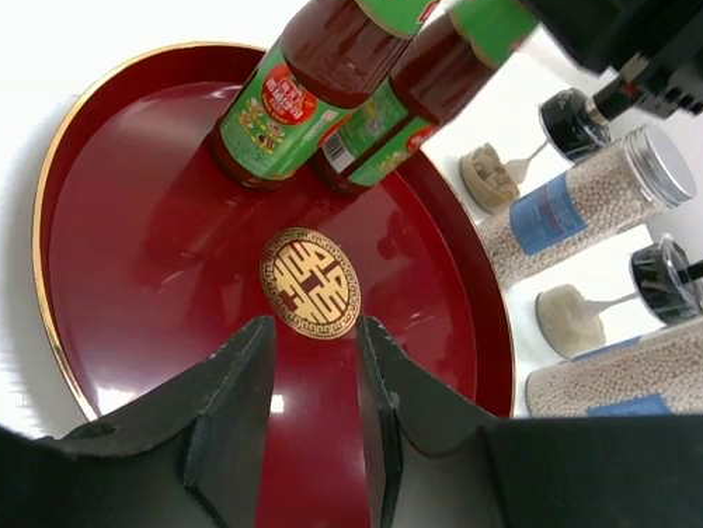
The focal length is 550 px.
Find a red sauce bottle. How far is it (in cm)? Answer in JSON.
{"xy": [343, 42], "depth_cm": 23.9}
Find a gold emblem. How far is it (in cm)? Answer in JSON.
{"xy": [310, 287], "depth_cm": 31.9}
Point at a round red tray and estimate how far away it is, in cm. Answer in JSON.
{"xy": [159, 256], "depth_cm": 26.9}
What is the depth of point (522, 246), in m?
0.410
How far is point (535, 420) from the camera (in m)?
0.034
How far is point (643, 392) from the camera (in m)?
0.344
